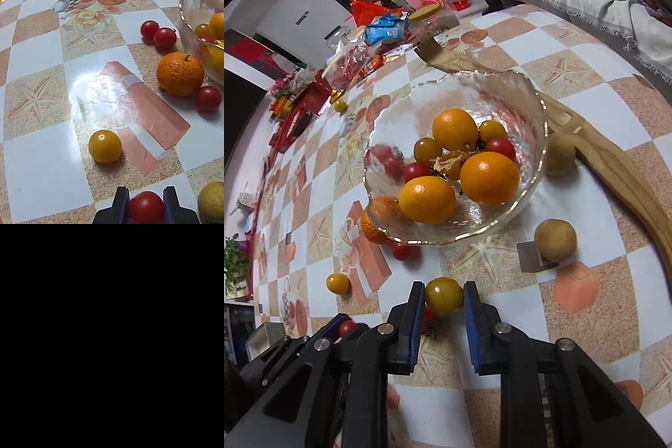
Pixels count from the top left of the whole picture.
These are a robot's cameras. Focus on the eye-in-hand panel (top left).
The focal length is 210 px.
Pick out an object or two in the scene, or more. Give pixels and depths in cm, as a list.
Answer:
- yellow tomato (105,146): 12.6 cm
- mandarin (180,74): 14.1 cm
- red cherry tomato (146,209): 10.2 cm
- yellowish round fruit (219,202): 9.4 cm

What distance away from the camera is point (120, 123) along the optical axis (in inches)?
6.01

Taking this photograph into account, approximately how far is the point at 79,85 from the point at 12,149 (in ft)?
0.255

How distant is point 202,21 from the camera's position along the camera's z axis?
18.7 cm

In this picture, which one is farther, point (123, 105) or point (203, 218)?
point (123, 105)

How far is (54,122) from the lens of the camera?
160mm

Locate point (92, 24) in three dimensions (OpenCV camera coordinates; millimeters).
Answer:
(-26, -104, 226)

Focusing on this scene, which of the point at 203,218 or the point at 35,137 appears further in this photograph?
the point at 35,137

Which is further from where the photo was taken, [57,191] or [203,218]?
[57,191]

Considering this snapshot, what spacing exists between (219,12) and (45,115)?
0.639 ft

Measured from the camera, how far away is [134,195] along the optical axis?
0.123m

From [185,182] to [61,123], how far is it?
10.1 cm

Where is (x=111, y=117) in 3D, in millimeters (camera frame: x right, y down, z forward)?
(0, 4, 156)

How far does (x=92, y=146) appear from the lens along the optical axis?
12.8 cm

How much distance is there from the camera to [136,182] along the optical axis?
12.8 cm

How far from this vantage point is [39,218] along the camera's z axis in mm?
121

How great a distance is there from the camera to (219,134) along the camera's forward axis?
139mm
